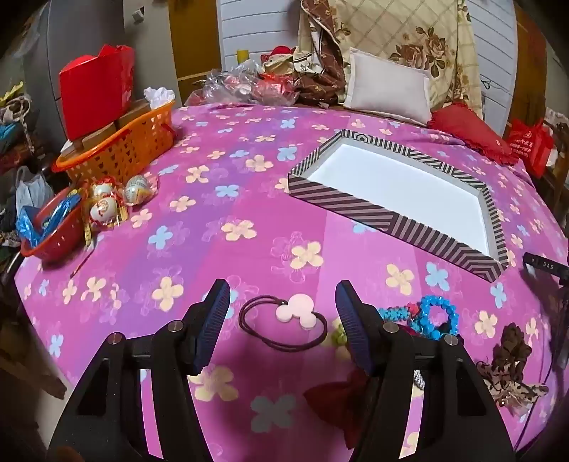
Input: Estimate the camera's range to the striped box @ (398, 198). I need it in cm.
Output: 30.0 centimeters
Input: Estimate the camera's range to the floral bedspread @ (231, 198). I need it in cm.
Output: 31.2 centimeters
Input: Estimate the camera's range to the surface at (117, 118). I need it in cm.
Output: 31.3 centimeters
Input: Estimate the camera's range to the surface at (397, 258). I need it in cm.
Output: 22.7 centimeters
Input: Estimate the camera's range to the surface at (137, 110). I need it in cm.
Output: 34.0 centimeters
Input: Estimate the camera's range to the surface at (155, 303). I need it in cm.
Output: 19.6 centimeters
